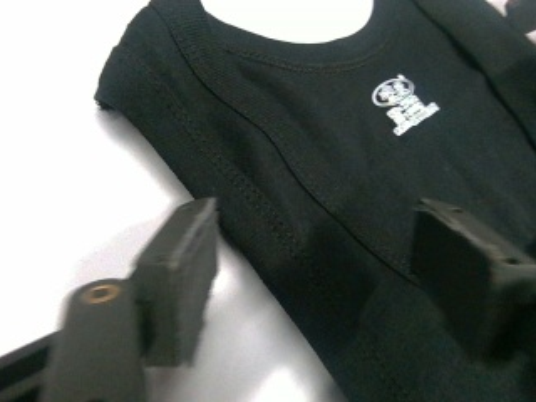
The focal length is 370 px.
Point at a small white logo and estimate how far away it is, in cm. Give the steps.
Location: (392, 96)
Edges: (390, 81), (418, 123)
Size in the image = sqrt((418 - 390)^2 + (123 - 81)^2) = 50 px
Actual size: about 2.2 cm
Depth = focal length * actual size / size in the image = 370 * 2.2 / 50 = 16.3 cm
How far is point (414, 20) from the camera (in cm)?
17.9
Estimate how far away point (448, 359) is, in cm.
11.6
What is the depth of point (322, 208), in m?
0.12
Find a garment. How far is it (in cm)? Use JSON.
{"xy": [290, 129], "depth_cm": 13.2}
